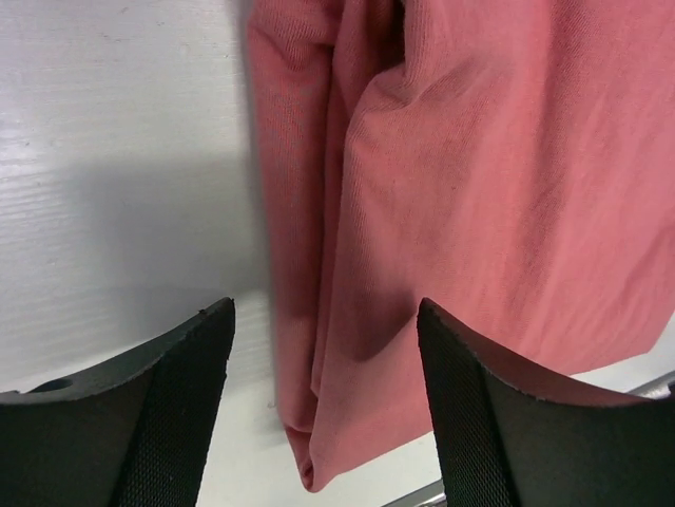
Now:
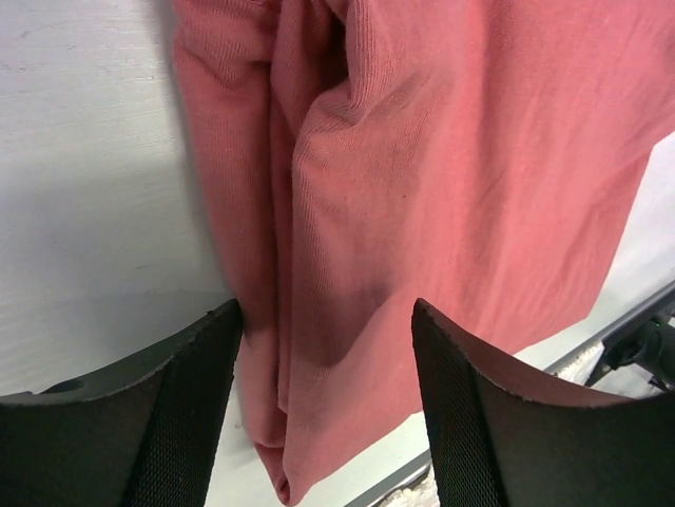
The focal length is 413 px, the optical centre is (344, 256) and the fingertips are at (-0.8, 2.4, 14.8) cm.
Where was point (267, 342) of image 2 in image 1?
[306, 322]
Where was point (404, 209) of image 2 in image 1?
[452, 202]
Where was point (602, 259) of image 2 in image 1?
[671, 289]
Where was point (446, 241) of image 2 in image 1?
[495, 243]
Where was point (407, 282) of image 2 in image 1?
[451, 280]
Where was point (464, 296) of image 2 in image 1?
[511, 305]
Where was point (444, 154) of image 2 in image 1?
[499, 152]
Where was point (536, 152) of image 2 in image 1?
[599, 159]
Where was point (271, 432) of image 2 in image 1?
[302, 415]
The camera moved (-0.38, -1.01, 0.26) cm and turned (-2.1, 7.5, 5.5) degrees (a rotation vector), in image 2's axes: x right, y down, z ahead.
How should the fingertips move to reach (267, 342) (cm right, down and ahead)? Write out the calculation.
Match in image 1: (306, 322)
Lens distortion: small
Corrected for the turn = (306, 322) rotated by (2.1, -7.5, -5.5) degrees = (257, 314)
Disparity in y = 314 - 342 = -28 px
Pixels from centre = 314 - 256 = 58 px
Depth = (focal length * move down - pixels from centre * move ahead) / disparity = (413 * (-1.01) - 58 * 0.26) / (-28) = (-417.13 - 15.08) / (-28) = -432.21 / (-28) = 15.4 cm
Right of the camera = (x - centre x) * depth / focal length = (267 - 344) * 15.4 / 413 = -2.9 cm
Down from the camera = (y - centre y) * depth / focal length = (342 - 256) * 15.4 / 413 = 3.2 cm
From the fingertips = (right, down, depth) - fingertips = (-2.9, 3.2, 15.4) - (-0.8, 2.4, 14.8) = (-2.1, 0.8, 0.6) cm
Would closing now pinch that exact spot? maybe
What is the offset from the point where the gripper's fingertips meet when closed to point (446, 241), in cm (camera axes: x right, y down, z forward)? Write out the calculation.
Match in image 1: (495, 243)
Lens distortion: small
Corrected for the turn = (495, 243) rotated by (2.1, -7.5, -5.5) degrees = (434, 217)
Disparity in y = 217 - 241 = -24 px
Pixels from centre = 217 - 256 = -39 px
Depth = (focal length * move down - pixels from centre * move ahead) / disparity = (413 * (-1.01) - (-39) * 0.26) / (-24) = (-417.13 - (-10.14)) / (-24) = -406.99 / (-24) = 17.0 cm
Right of the camera = (x - centre x) * depth / focal length = (446 - 344) * 17.0 / 413 = 4.2 cm
Down from the camera = (y - centre y) * depth / focal length = (241 - 256) * 17.0 / 413 = -0.6 cm
From the fingertips = (right, down, depth) - fingertips = (4.2, -0.6, 17.0) - (-0.8, 2.4, 14.8) = (5.0, -3.0, 2.2) cm
Would closing now pinch that exact spot? no
